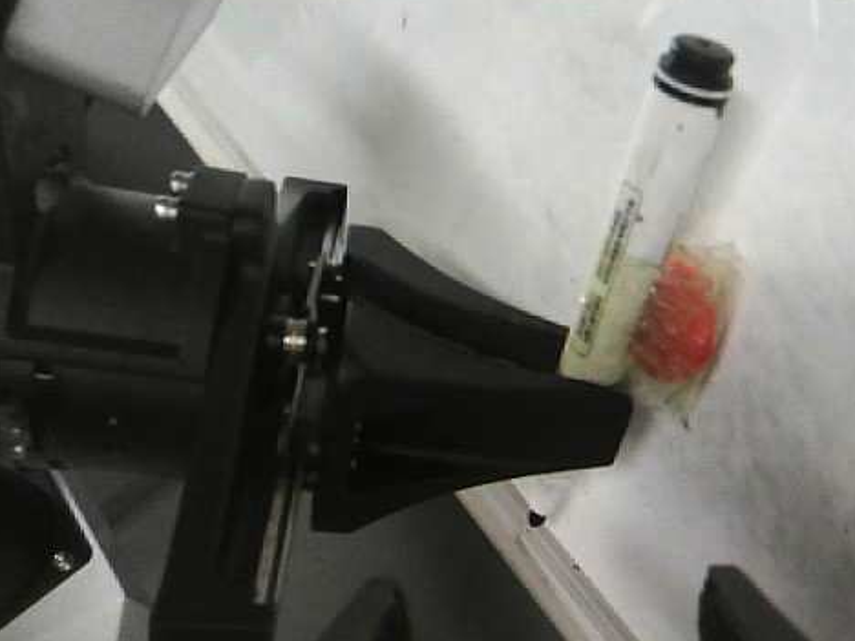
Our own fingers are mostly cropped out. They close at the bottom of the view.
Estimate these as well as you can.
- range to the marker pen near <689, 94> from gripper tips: 11.3 centimetres.
